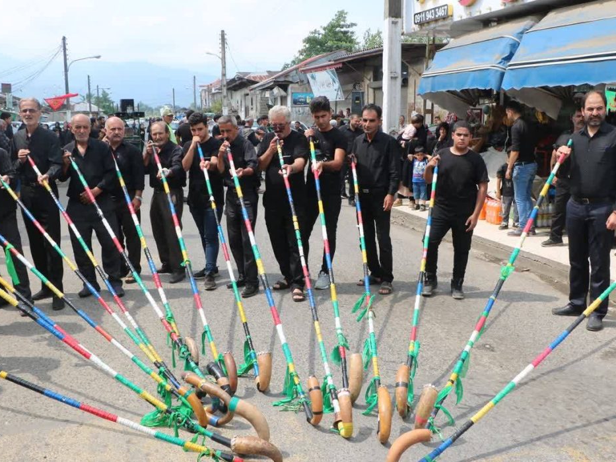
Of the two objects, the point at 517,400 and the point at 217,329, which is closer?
the point at 517,400

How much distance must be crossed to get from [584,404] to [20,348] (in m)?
4.46

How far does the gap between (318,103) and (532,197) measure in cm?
475

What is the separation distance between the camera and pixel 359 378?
3.78 meters

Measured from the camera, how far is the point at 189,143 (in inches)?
269

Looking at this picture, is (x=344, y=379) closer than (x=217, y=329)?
Yes

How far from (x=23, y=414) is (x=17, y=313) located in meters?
2.34

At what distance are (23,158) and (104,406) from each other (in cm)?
335

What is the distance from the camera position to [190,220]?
10.8m

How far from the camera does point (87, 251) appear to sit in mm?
5586

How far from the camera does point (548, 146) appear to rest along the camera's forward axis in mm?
9734

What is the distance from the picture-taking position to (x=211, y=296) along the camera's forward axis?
6.36 meters

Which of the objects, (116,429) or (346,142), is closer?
(116,429)

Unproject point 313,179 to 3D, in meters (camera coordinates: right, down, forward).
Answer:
(0.06, -0.56, 6.37)

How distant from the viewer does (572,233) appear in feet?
18.2

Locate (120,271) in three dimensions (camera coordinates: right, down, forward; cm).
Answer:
(-223, 48, 696)

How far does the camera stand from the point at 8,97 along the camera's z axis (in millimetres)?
38872

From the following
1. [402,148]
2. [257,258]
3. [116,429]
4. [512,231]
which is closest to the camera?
[116,429]

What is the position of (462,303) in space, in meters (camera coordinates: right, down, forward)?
(1.60, 0.75, 6.07)

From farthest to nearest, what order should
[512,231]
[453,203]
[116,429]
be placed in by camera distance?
1. [512,231]
2. [453,203]
3. [116,429]

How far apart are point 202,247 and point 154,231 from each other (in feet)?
4.78

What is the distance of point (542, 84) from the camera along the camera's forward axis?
27.3 ft

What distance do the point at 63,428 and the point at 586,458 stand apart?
10.2 ft
